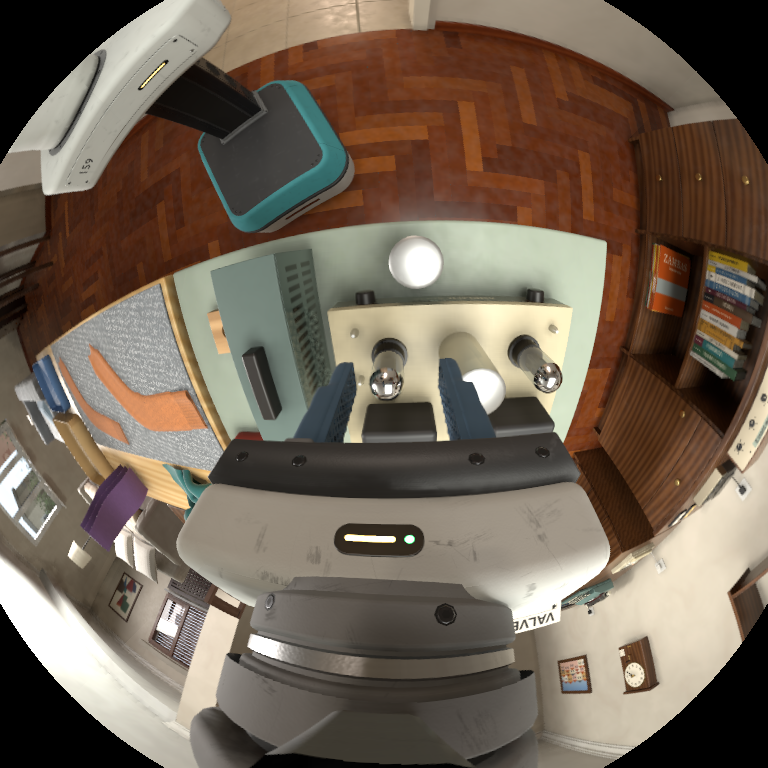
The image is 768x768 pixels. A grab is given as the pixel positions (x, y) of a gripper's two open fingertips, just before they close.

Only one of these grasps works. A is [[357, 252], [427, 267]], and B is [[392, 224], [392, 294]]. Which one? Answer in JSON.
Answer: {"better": "B", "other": "finger_hits_object"}

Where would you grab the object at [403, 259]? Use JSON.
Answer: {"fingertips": [[387, 283], [443, 237]]}

